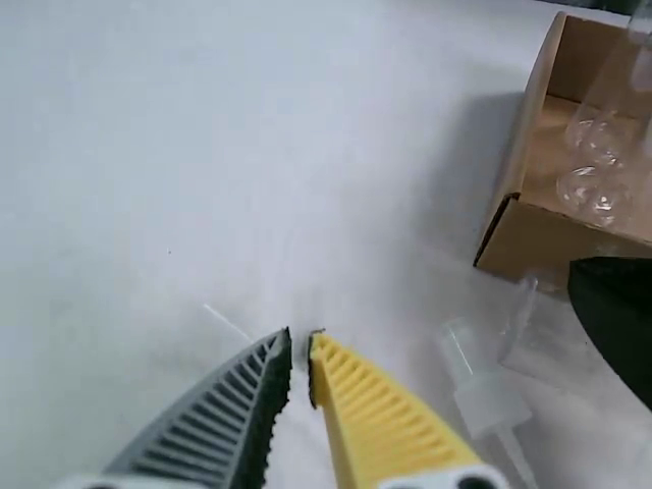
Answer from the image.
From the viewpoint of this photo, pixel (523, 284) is 23 cm away.
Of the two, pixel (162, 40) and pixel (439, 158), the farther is pixel (162, 40).
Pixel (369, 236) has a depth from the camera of 24 cm.
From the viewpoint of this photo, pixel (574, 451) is 19 cm away.
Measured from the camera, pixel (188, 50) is 33 cm away.
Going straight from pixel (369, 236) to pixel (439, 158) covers 7 cm.
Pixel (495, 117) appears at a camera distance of 30 cm.
